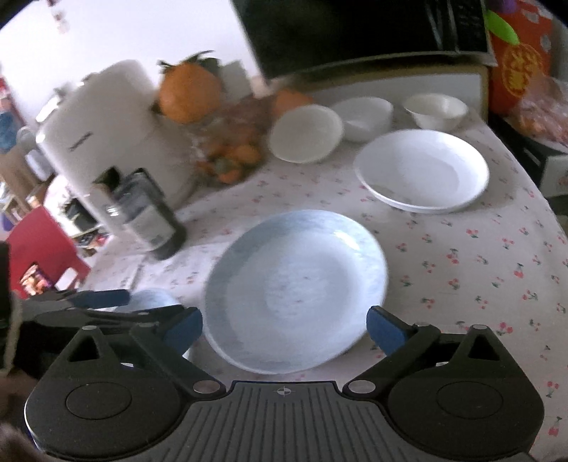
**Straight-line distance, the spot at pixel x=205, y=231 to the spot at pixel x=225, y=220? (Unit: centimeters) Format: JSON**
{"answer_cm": 4}

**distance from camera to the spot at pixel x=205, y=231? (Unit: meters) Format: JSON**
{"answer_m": 0.38}

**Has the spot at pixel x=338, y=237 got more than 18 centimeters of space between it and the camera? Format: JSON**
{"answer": true}

